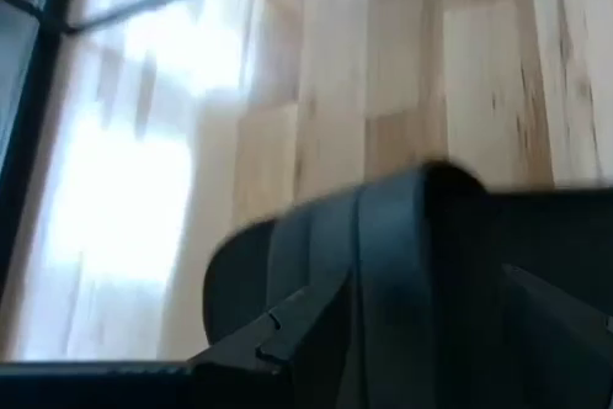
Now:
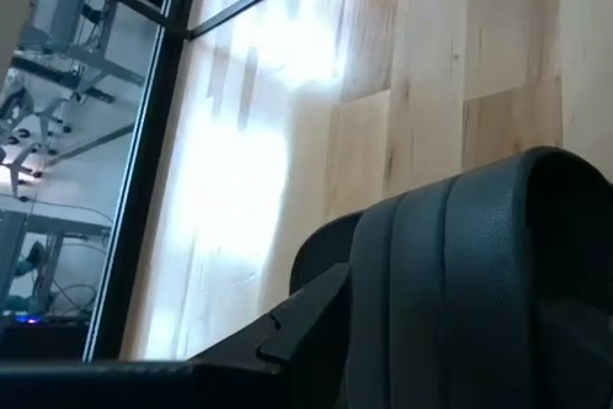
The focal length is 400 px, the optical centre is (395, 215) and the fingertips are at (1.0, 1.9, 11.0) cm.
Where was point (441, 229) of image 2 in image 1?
[355, 234]
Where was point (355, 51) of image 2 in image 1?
[261, 64]
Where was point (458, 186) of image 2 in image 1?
[367, 195]
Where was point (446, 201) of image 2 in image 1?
[357, 208]
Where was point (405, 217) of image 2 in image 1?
[321, 223]
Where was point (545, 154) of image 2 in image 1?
[437, 167]
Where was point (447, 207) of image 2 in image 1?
[359, 213]
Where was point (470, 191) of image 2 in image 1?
[379, 199]
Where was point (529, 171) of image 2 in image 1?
[425, 182]
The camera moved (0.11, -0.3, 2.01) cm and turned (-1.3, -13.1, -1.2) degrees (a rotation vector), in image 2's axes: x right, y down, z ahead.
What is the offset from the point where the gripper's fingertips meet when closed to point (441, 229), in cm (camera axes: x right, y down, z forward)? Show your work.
In image 1: (355, 234)
Lens distortion: small
Corrected for the turn = (355, 234) rotated by (1.3, 13.1, 1.2) degrees = (447, 225)
Shift in x = 447 - 441 = 6 px, too small to triangulate
Estimated depth ≈ 10.2 cm
Right of the camera = (x - centre x) · depth / focal length = (441 - 395) · 10.2 / 400 = 1.2 cm
Down from the camera = (y - centre y) · depth / focal length = (229 - 215) · 10.2 / 400 = 0.4 cm
From the fingertips = (right, down, depth) - fingertips = (1.2, 0.4, 10.2) - (1.0, 1.9, 11.0) = (0.2, -1.5, -0.8) cm
Between the fingers? maybe
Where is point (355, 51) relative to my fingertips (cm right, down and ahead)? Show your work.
In image 1: (261, 64)
Lens distortion: small
Corrected for the turn = (261, 64) rotated by (1.3, 13.1, 1.2) degrees = (359, 59)
Shift in y = 59 - 51 = 8 px, too small to triangulate
Estimated depth ≈ 24.5 cm
Right of the camera = (x - centre x) · depth / focal length = (355 - 395) · 24.5 / 400 = -2.5 cm
Down from the camera = (y - centre y) · depth / focal length = (51 - 215) · 24.5 / 400 = -10.0 cm
From the fingertips = (right, down, depth) - fingertips = (-2.5, -10.0, 24.5) - (1.0, 1.9, 11.0) = (-3.5, -11.9, 13.5) cm
Between the fingers? no
